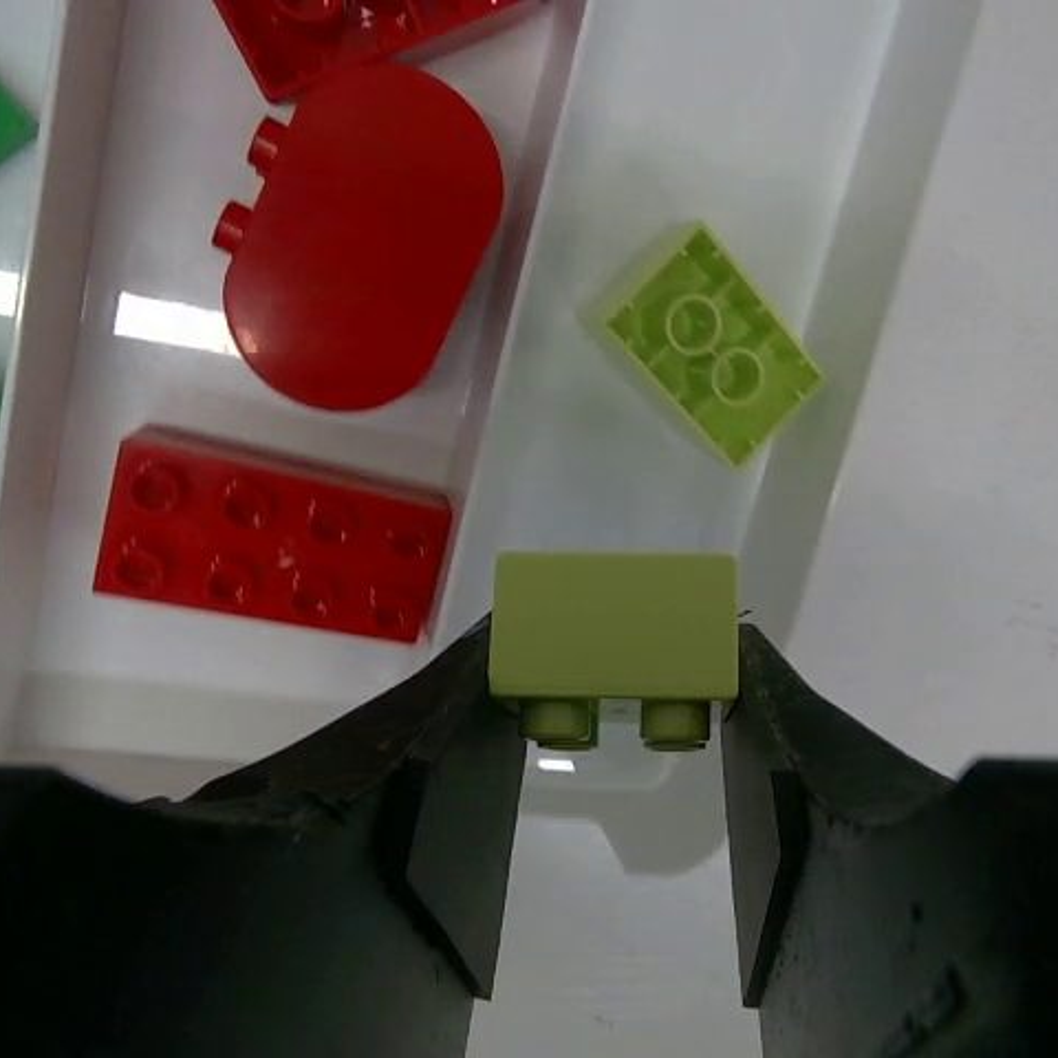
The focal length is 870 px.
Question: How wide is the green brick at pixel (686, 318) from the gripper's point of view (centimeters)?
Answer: approx. 3.1 cm

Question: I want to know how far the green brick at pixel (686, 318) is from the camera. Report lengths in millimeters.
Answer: approx. 189 mm

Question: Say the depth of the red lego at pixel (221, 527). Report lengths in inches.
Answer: approx. 6.6 in

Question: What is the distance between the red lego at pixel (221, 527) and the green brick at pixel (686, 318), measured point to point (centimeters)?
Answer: approx. 10.4 cm

